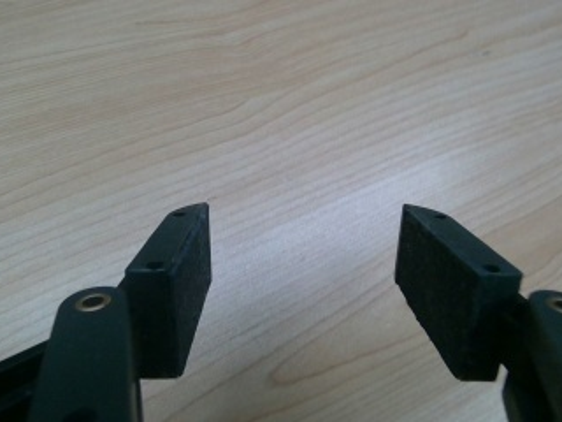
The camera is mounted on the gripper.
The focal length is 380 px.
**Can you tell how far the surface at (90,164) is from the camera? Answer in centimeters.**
18.0 centimetres, roughly.

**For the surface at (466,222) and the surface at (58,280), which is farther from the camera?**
The surface at (466,222), I'd say.

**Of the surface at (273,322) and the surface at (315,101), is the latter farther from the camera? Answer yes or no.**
yes

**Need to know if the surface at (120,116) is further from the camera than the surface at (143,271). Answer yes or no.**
yes

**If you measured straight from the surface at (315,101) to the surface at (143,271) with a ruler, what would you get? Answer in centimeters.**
The distance is about 16.4 centimetres.

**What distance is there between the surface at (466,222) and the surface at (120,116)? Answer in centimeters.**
~17.8 centimetres

